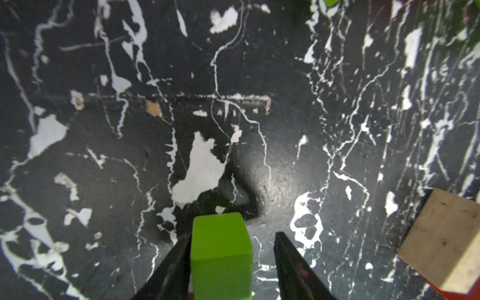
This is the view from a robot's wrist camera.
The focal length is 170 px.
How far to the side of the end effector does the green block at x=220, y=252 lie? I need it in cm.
Left by 0.6 cm.
